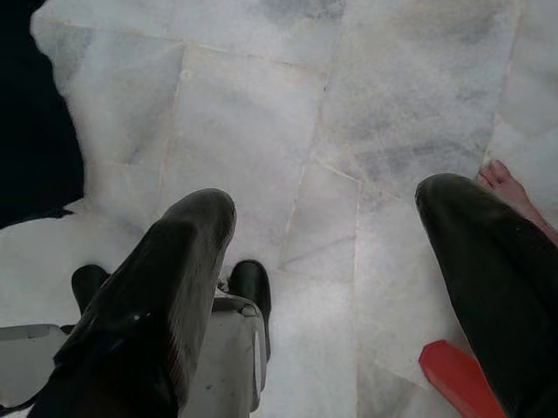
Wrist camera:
range to the spot at (190, 64) (mm) = 648
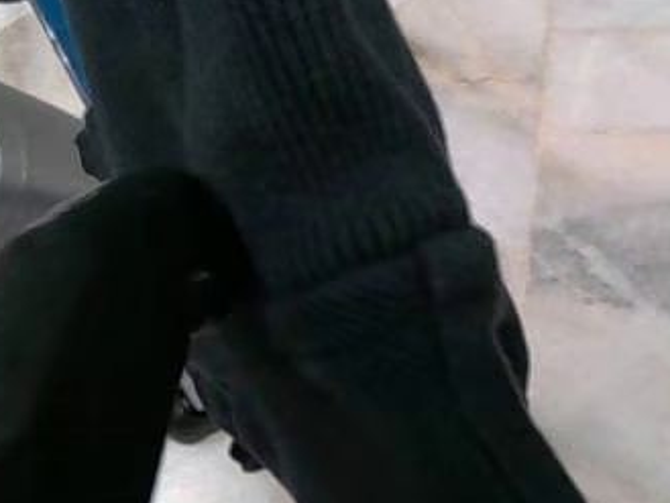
range to the spot at (532, 479) (mm) = 80
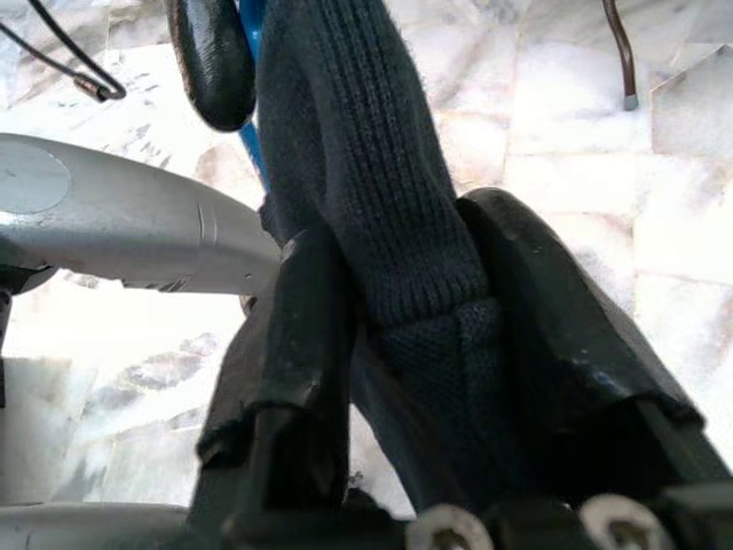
range to the spot at (381, 59) (mm) = 63
